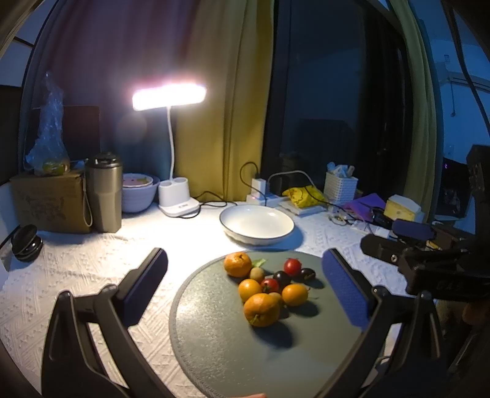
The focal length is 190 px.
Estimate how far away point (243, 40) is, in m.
0.401
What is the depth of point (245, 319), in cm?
20.6
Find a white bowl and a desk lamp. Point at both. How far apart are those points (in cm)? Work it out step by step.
White bowl: pixel (250, 224), depth ≈ 46.1 cm
Desk lamp: pixel (176, 202), depth ≈ 49.8 cm
Gap across the image ≈ 21.2 cm
Depth gap = 49.8 - 46.1 = 3.7 cm
Total distance = √(gap across the image² + depth gap²) = √(21.2² + 3.7²) = 21.5 cm
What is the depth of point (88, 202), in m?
0.280
